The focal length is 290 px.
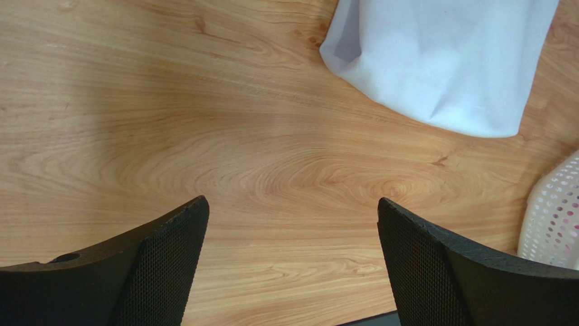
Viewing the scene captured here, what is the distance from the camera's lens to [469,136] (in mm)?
313

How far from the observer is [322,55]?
0.633 ft

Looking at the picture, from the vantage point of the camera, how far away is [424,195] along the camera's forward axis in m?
0.31

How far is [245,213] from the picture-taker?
0.22 m

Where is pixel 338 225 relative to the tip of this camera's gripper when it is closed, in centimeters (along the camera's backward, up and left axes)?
(-11.9, -3.5, -4.1)

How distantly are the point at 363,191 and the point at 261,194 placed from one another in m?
0.10

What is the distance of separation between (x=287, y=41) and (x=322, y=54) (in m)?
0.03

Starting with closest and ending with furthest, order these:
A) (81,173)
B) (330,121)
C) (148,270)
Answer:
(148,270), (81,173), (330,121)

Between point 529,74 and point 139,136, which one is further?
point 529,74

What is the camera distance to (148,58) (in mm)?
153

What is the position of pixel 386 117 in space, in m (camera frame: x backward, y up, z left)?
(-0.246, 0.041, -0.078)

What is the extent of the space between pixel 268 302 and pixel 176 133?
0.568 feet

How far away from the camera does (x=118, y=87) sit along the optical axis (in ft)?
0.50

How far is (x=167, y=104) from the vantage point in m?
0.17

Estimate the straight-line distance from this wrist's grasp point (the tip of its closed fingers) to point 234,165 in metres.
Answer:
0.07

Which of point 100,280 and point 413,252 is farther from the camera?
point 413,252

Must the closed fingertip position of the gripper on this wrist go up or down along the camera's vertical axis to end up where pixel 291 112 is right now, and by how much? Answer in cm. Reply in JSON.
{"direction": "up", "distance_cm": 5.6}

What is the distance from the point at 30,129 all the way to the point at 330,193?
0.20 m

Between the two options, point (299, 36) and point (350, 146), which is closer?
point (299, 36)

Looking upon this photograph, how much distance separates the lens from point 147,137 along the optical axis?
167 mm

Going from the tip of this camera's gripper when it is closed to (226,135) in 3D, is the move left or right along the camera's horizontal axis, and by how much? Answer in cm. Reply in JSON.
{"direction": "left", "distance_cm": 4.2}

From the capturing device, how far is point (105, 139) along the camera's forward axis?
0.16 m

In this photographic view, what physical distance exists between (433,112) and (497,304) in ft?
0.66

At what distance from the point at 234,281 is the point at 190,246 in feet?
0.42

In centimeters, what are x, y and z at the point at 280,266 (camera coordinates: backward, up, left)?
(-25.3, -8.7, 1.2)

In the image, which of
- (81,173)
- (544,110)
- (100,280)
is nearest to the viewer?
(100,280)

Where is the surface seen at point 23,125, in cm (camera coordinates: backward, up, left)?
(-13.9, 1.9, 13.0)
